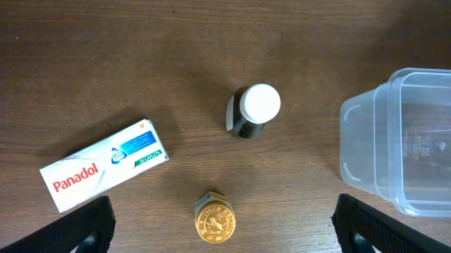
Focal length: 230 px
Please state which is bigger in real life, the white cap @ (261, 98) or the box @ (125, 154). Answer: box
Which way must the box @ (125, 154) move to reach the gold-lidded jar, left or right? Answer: right
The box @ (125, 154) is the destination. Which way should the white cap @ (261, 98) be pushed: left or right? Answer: left
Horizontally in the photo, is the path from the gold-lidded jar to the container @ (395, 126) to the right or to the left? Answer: right
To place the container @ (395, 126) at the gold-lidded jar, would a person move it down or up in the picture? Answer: down
